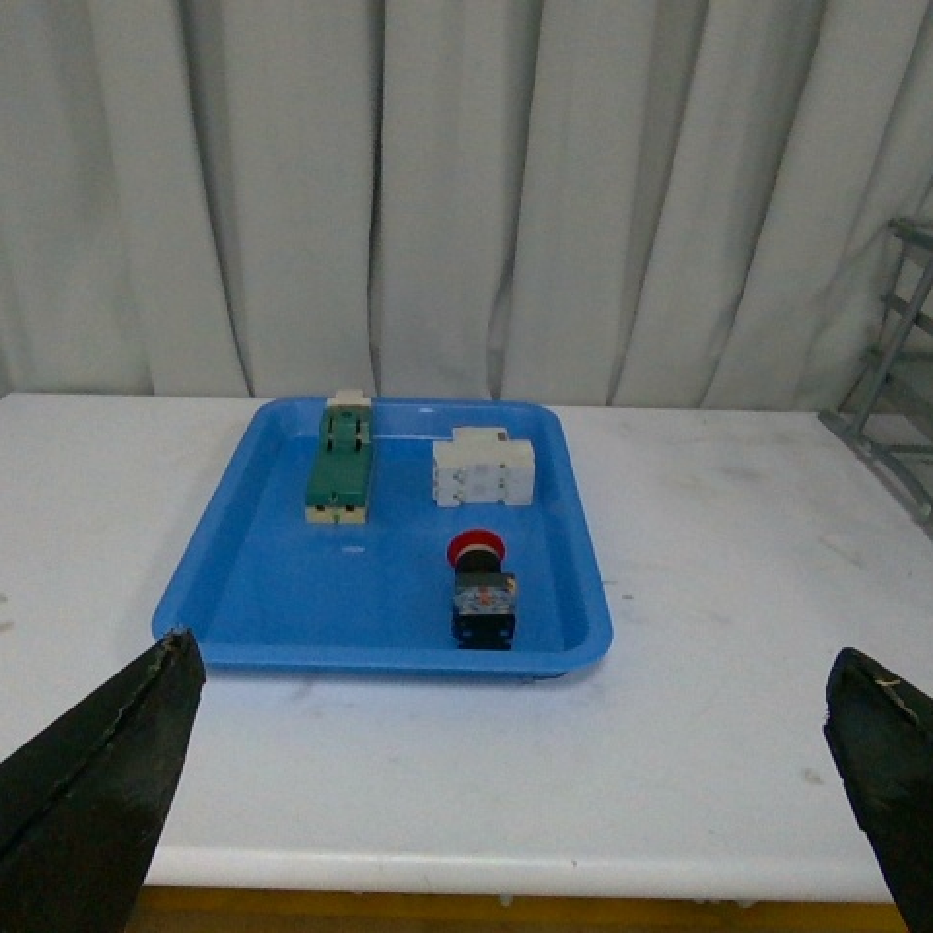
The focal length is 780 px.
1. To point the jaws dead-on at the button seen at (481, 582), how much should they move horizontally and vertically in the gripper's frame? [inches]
right by 0.9, then down by 8.6
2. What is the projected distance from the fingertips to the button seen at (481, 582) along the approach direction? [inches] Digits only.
11.6
